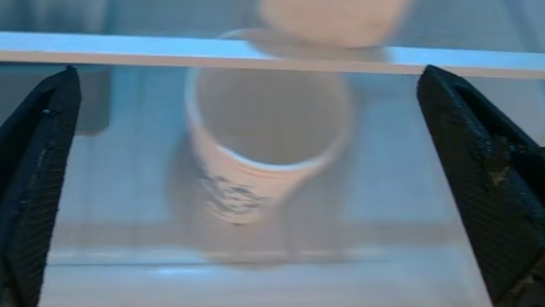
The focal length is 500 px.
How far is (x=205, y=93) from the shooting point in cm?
22.8

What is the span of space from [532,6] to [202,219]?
0.20m

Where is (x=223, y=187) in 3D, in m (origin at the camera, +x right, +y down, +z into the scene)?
(-0.025, 0.016, 0.251)

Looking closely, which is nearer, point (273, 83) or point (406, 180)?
point (273, 83)

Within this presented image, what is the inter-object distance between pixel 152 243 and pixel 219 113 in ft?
0.33

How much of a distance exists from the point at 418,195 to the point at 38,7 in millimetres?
248

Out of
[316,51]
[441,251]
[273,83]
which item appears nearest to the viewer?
[316,51]

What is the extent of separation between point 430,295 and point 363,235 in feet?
0.16

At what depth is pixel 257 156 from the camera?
22.5cm

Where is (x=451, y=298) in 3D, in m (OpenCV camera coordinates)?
(0.101, 0.082, 0.311)

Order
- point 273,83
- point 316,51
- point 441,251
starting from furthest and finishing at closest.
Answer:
1. point 441,251
2. point 273,83
3. point 316,51

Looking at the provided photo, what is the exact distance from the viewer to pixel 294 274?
298 millimetres

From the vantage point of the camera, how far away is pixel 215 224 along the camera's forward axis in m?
0.30

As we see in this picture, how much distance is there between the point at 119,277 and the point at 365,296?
0.14 m

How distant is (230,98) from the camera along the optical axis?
0.23 metres

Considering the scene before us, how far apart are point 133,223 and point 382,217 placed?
150 mm

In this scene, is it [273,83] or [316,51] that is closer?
[316,51]

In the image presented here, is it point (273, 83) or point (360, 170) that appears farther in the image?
point (360, 170)

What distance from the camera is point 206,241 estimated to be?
0.966 ft

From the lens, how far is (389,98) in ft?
1.18

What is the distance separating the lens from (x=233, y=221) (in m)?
0.30

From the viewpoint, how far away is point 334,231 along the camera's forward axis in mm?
313

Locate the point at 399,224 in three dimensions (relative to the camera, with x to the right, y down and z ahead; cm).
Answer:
(7.5, 4.2, 32.3)
